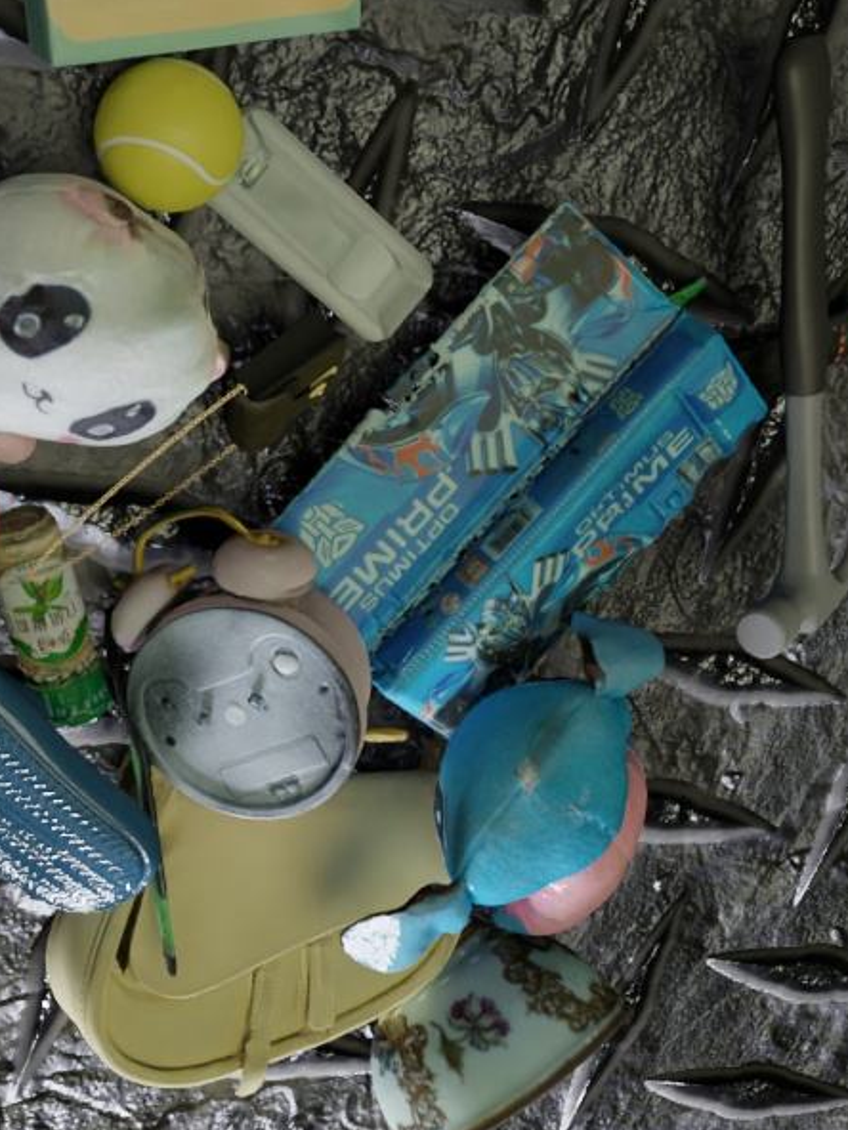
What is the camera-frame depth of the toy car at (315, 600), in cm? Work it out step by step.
Opposite edges: (271, 532), (347, 655)
Real size parallel to the image plane ≈ 7.6 cm
Size in pixels = sqrt((347 - 271)^2 + (655 - 532)^2) = 145 px
Focal length ≈ 1750 px
Depth = focal length * real size / size in pixels = 1750 * 7.6 / 145 = 91.7 cm
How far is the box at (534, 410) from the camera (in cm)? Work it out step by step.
Opposite edges: (710, 327), (381, 693)
Real size parallel to the image plane ≈ 24.7 cm
Size in pixels = sqrt((710 - 381)^2 + (693 - 327)^2) = 492 px
Depth = focal length * real size / size in pixels = 1750 * 24.7 / 492 = 87.9 cm
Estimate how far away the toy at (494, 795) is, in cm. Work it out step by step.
Opposite edges: (590, 615), (396, 973)
Real size parallel to the image plane ≈ 21.4 cm
Size in pixels = sqrt((590 - 396)^2 + (973 - 615)^2) = 407 px
Depth = focal length * real size / size in pixels = 1750 * 21.4 / 407 = 92.0 cm
